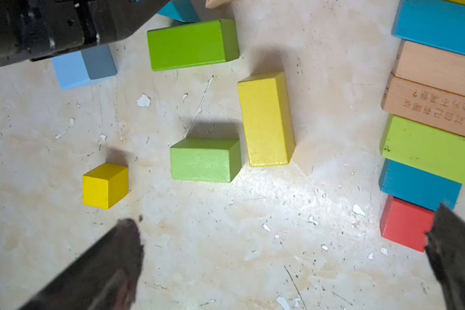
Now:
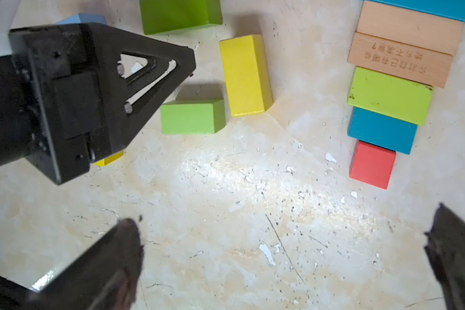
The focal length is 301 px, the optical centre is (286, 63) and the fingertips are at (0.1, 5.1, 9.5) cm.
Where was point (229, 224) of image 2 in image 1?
[244, 273]
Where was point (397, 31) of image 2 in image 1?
[443, 78]
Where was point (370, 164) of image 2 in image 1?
[404, 223]
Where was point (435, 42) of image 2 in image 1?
out of view
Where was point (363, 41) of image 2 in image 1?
[403, 87]
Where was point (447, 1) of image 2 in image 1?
out of view
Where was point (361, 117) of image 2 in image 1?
[396, 172]
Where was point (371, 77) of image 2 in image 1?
[410, 129]
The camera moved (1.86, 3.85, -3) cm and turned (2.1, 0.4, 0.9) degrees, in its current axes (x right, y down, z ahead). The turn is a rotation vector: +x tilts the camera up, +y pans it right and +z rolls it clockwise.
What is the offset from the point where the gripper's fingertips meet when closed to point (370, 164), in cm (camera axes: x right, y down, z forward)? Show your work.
Same point in image 1: (404, 223)
Lens distortion: small
Corrected for the turn = (404, 223) rotated by (-2.1, -0.4, -0.9) degrees = (407, 235)
Shift in y = 235 − 164 = 71 px
Pixels from centre = 235 − 63 = 172 px
Depth = (focal length × move down − pixels from centre × move ahead) / shift = (301 × 3.85 − 172 × (-3)) / 71 = (1158.85 − (-516)) / 71 = 1674.85 / 71 = 23.6 cm
Right of the camera ≈ 6.7 cm
Down from the camera ≈ 7.5 cm
From the fingertips = (right, down, depth) − fingertips = (6.7, 7.5, 23.6) − (0.1, 5.1, 9.5) = (6.6, 2.4, 14.1) cm
Is that point where the fingertips would close? no
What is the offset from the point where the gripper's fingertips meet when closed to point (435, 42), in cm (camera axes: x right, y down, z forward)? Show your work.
Same point in image 1: out of view, so can't triangulate
Depth by eye ≈ 22.9 cm
Right of the camera = (x − centre x) × depth / focal length = (435 − 286) × 22.9 / 301 = 11.3 cm
Down from the camera = (y − centre y) × depth / focal length = (42 − 63) × 22.9 / 301 = -1.6 cm
From the fingertips = (right, down, depth) − fingertips = (11.3, -1.6, 22.9) − (0.1, 5.1, 9.5) = (11.2, -6.7, 13.4) cm
Is that point where the fingertips would close? no
